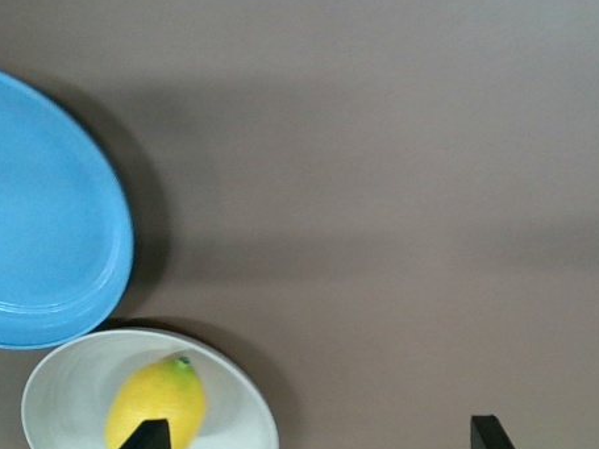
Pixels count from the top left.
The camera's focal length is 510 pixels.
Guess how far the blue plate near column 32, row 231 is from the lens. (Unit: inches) About 12.7 in from the camera.
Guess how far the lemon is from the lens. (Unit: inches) About 13.4 in from the camera.
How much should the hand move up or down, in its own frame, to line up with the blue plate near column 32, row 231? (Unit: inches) Move 1.8 in up.
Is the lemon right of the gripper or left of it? The lemon? left.
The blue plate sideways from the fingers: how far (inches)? I'd say 7.7 in left.
